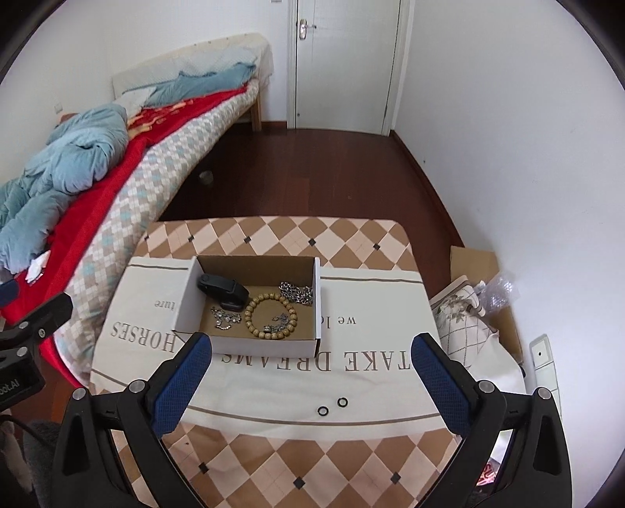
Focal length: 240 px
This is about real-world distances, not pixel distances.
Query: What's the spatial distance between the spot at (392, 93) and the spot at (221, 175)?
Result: 5.2 feet
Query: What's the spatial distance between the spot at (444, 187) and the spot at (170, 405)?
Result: 4.7 feet
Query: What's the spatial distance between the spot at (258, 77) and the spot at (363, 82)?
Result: 2.8 feet
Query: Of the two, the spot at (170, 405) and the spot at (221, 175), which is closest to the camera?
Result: The spot at (170, 405)
